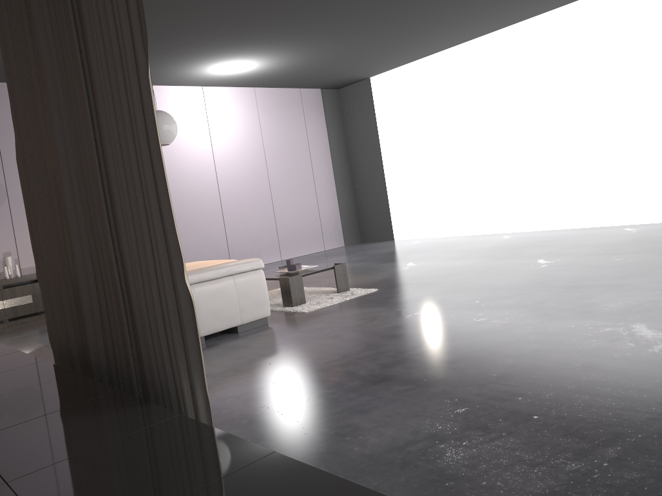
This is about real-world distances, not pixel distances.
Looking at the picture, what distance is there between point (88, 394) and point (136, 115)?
108 centimetres

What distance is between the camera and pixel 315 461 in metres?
2.01

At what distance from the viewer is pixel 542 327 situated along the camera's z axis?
3271 millimetres

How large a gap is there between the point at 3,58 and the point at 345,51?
5654 mm

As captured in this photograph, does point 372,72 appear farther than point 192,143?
Yes

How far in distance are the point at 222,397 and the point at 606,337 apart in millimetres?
1965

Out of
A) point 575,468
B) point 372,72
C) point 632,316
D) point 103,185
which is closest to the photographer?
point 575,468

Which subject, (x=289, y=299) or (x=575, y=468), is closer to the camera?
(x=575, y=468)

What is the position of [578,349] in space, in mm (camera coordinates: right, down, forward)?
(1203, 632, 2780)

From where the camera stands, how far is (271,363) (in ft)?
11.1

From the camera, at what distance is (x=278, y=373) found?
3.15 metres

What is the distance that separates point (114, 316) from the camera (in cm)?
259

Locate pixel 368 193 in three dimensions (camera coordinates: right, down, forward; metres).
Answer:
(0.72, -0.50, 10.85)

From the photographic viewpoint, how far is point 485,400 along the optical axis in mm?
2325

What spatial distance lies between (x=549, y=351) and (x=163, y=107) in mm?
7238

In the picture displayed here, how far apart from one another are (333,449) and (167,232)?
3.23 ft

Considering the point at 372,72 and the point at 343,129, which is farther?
the point at 343,129

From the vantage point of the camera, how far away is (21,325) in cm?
669

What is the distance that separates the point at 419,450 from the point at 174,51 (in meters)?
6.24

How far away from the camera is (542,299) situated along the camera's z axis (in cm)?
395

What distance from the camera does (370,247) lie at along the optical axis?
9887mm

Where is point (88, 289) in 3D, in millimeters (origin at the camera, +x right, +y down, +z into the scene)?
(-1199, 347, 2836)

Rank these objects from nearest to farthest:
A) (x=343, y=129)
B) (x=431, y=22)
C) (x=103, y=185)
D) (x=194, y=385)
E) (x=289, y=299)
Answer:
(x=194, y=385)
(x=103, y=185)
(x=289, y=299)
(x=431, y=22)
(x=343, y=129)
